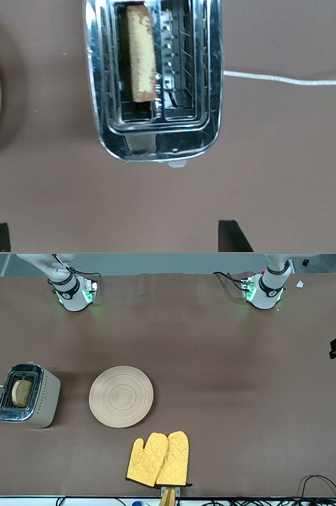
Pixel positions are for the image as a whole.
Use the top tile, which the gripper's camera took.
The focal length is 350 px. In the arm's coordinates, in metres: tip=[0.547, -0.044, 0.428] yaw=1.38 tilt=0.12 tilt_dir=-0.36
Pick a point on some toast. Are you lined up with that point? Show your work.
Toast: at (138, 51)
Where the gripper would land: (131, 98)
Offset right in the image ≈ 0.010 m
Offset up in the image ≈ 0.060 m
Image right, in the arm's axes = (cos(yaw), sin(yaw)) = (cos(1.38), sin(1.38)) = (0.190, 0.982)
Image up, in the arm's axes = (-sin(yaw), cos(yaw)) = (-0.982, 0.190)
Move = offset right * image right + offset up * image up = 0.010 * (0.190, 0.982) + 0.060 * (-0.982, 0.190) = (-0.057, 0.021) m
Target = tip + move = (0.547, -0.044) + (-0.057, 0.021) = (0.490, -0.023) m
Distance to move = sqrt((-0.057)^2 + 0.021^2) = 0.061 m
Lined up (within 0.02 m)? 0.061 >= 0.02, so no
